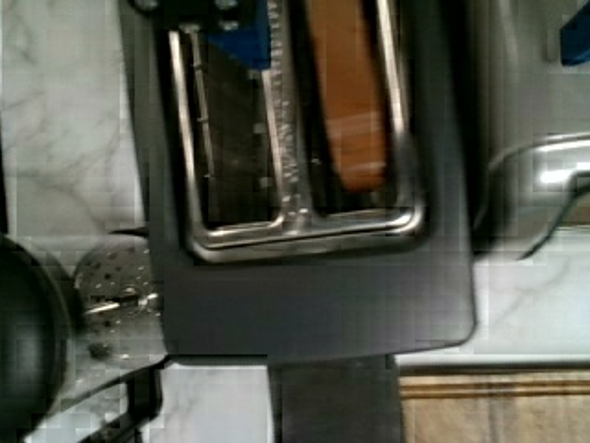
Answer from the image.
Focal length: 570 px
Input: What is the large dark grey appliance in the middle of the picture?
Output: A toaster
Input: what's the real distance the point at [426, 263] to the point at [120, 113]
In m, please. Tell me briefly.
Output: Approximately 0.31 meters.
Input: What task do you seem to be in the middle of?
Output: Making toast
Input: How much deeper does the toaster near [314, 296] sit in the image than the toast near [347, 102]? In m, please. Tell me briefly.
Output: By about 0.06 meters.
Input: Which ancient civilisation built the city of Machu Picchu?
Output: Machu Picchu was built by the Inca civilisation.
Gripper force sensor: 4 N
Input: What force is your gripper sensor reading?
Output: The gripper force sensor reads 4 N.
Input: Any idea how far the toaster near [314, 296] is from the toast near [347, 102]? In m, please. Tell me briefly.
Output: About 0.09 meters, straight-line.
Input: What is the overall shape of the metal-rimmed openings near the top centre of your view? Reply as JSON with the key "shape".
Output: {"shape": "rectangular"}
